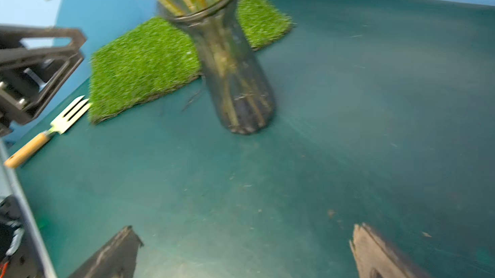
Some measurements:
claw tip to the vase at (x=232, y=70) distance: 23.6 cm
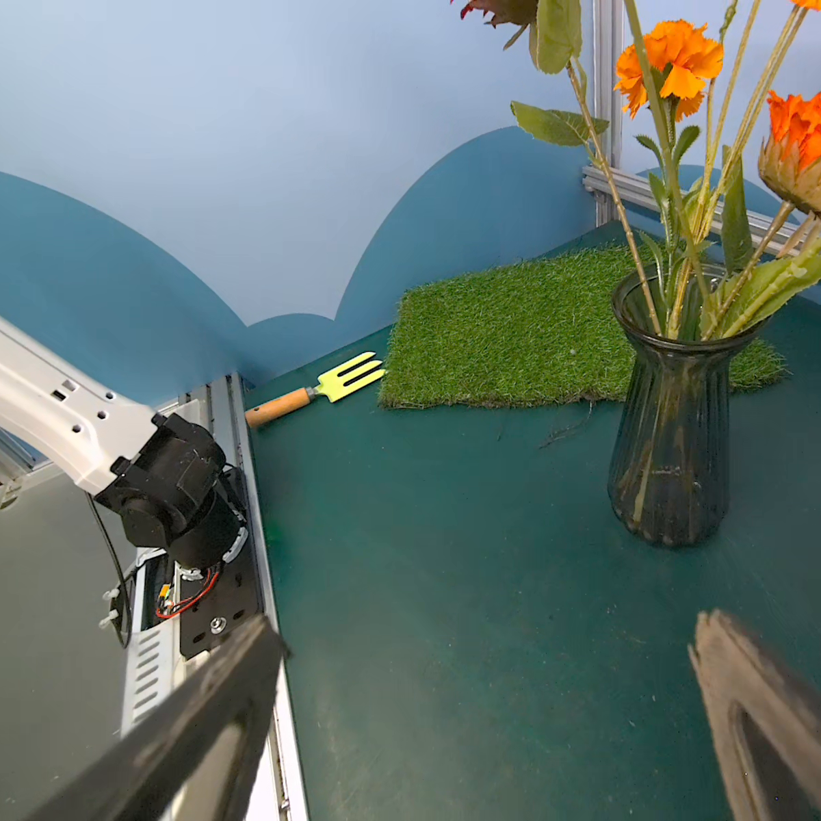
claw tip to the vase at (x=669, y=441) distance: 29.8 cm
